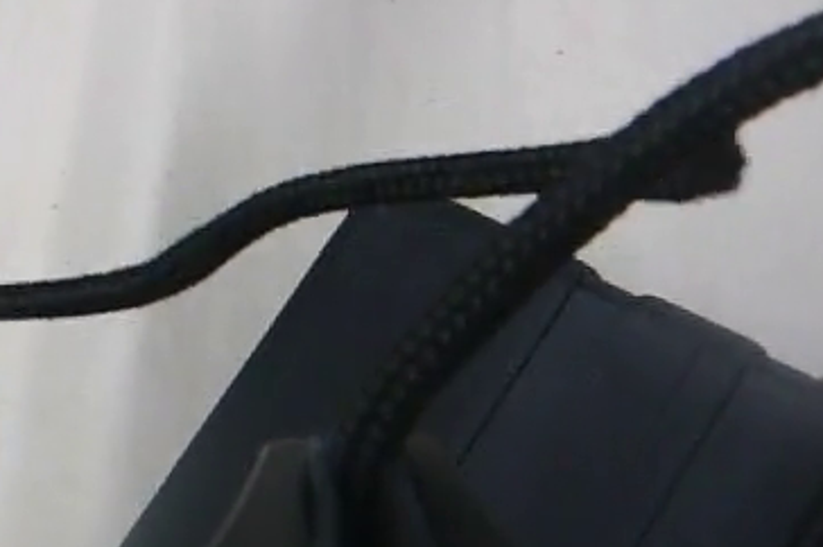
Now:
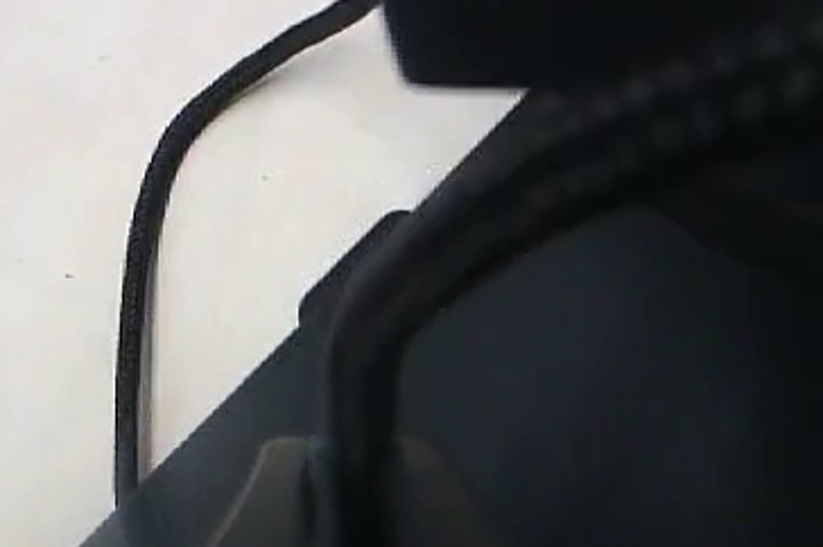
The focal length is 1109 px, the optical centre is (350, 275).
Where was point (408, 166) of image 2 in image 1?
[111, 518]
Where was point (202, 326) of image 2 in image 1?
out of view
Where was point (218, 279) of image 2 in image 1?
out of view
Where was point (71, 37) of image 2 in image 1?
out of view
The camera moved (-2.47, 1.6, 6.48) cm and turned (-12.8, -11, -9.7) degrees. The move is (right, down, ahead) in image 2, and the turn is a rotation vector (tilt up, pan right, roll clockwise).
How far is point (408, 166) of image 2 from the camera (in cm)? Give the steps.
Match in image 1: (111, 518)
Lens distortion: small
Without the rotation = (111, 518) rotated by (12.8, 11, 9.7) degrees = (315, 240)
Shift in x = 315 − 408 = -93 px
Pixels from centre = 315 − 350 = -35 px
Depth = (focal length × move right − pixels from centre × move ahead) ÷ shift = (1109 × (-2.47) − (-35) × 6.48) ÷ (-93) = (-2739.23 − (-226.8)) ÷ (-93) = -2512.43 ÷ (-93) = 27.0 cm
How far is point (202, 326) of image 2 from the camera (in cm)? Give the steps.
Match in image 1: out of view, so can't triangulate
Estimated depth ≈ 29.1 cm
